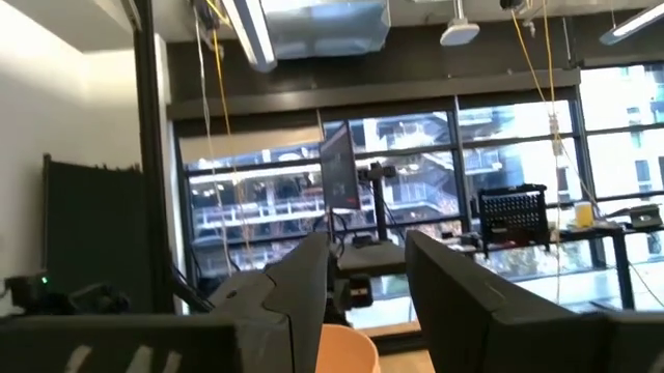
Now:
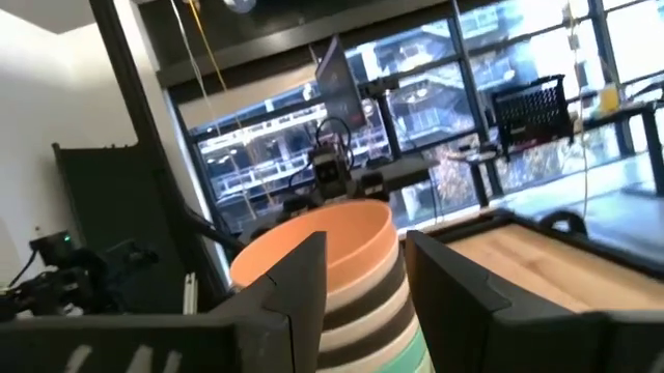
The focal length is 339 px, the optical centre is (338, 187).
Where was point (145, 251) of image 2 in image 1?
[117, 298]
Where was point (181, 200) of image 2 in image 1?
[169, 260]
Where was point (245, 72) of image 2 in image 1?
[251, 121]
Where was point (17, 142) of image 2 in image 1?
[9, 147]
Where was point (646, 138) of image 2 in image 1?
[615, 257]
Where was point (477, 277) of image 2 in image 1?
on the gripper
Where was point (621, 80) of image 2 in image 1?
[597, 196]
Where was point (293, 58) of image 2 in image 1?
[299, 118]
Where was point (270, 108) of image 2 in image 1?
[266, 156]
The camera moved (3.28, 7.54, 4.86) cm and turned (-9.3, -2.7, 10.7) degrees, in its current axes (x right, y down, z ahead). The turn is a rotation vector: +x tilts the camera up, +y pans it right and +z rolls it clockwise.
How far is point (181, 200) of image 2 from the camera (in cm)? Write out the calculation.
Same point in image 1: (169, 260)
Lens distortion: small
With the camera's turn undone = (169, 260) rotated by (9.3, 2.7, -10.7) degrees = (203, 230)
Parallax in y = 230 - 200 = 30 px
Pixels from centre = 230 - 187 = 43 px
Depth = (focal length × move down - pixels from centre × move ahead) / parallax = (339 × 7.54 - 43 × 4.86) / 30 = (2556.06 - 208.98) / 30 = 2347.08 / 30 = 78.2 cm
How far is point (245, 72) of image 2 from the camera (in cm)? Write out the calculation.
Same point in image 1: (251, 121)
Lens distortion: small
With the camera's turn undone = (251, 121) rotated by (9.3, 2.7, -10.7) degrees = (248, 80)
Parallax in y = 80 - 72 = 8 px, too small to triangulate
Estimated depth ≈ 379.1 cm
